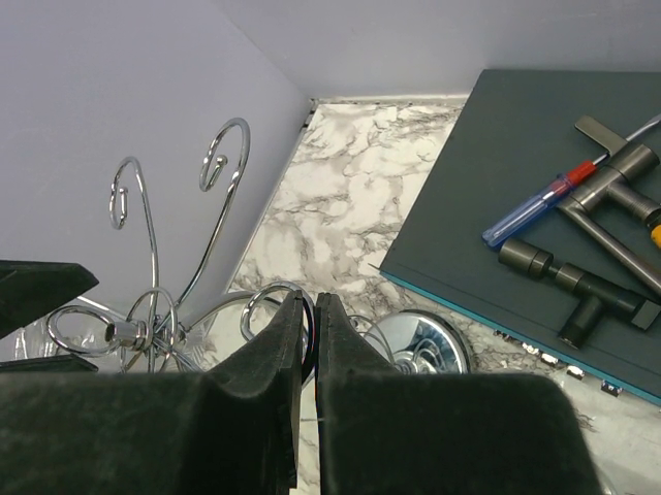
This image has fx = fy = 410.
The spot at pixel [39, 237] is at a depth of 539 millimetres.
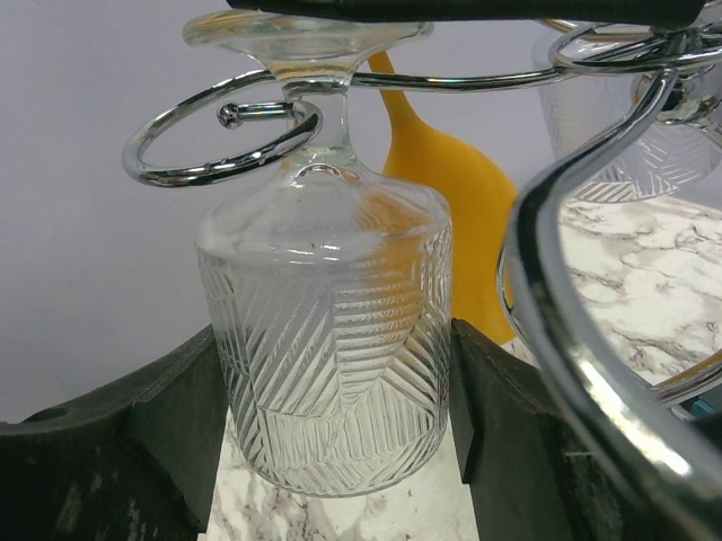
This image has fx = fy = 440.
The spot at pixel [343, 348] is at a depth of 103 millimetres.
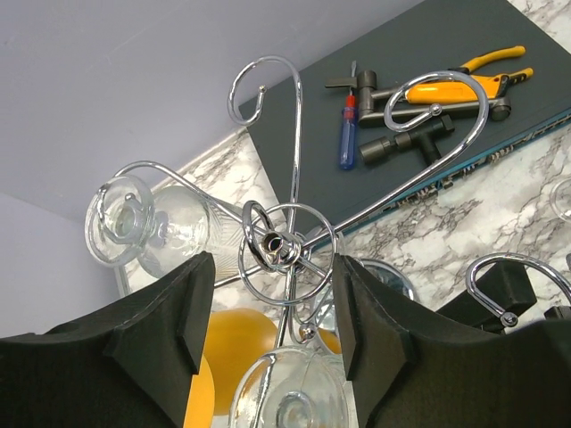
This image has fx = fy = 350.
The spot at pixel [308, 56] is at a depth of 595 millimetres.
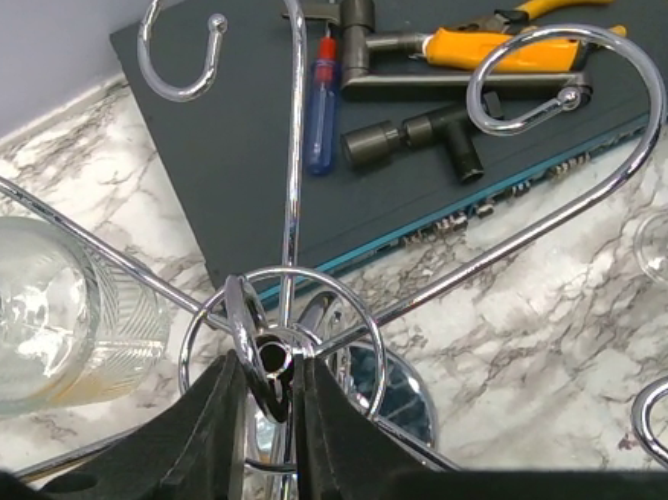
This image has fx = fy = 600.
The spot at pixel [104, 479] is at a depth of 69 millimetres.
